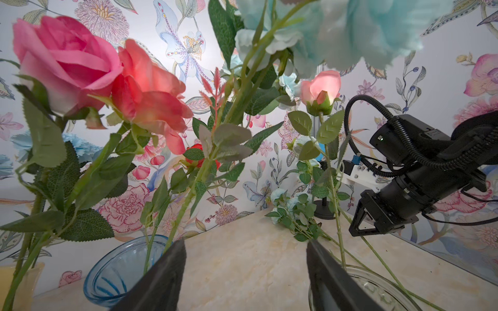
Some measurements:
How far should you strafe to line up with the blue vase? A rough figure will do. Tell me briefly.
Answer:
Roughly 18 centimetres to the left.
gripper pushed 5 centimetres where it points... still short of the blue vase? (yes/no)
Answer:
Yes
